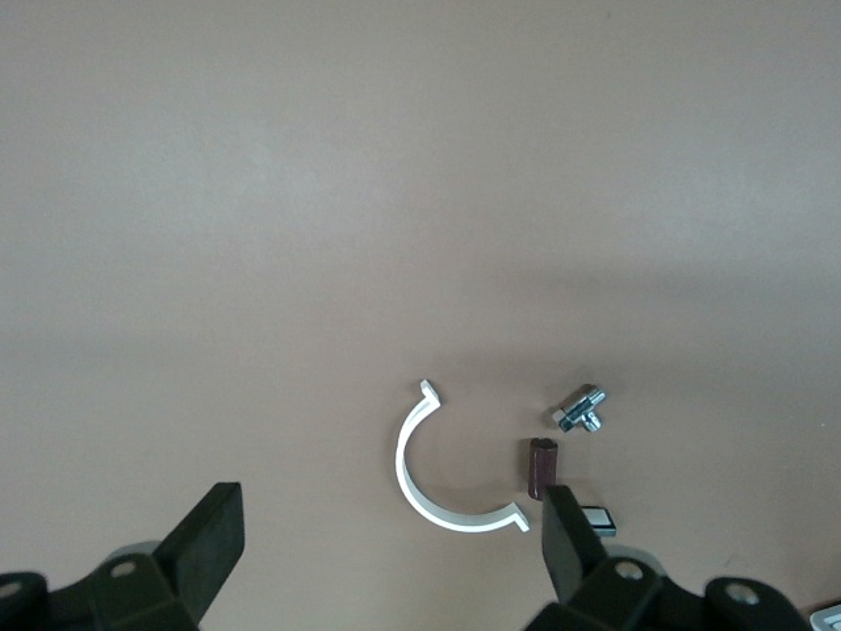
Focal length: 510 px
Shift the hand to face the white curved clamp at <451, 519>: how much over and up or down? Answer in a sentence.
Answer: Before approaching the white curved clamp at <451, 519>, the arm must first move 0.039 m to the right and 0.192 m down.
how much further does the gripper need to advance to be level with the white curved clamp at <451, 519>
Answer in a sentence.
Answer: The gripper's remaining advance to be level with the white curved clamp at <451, 519> is 0.384 m.
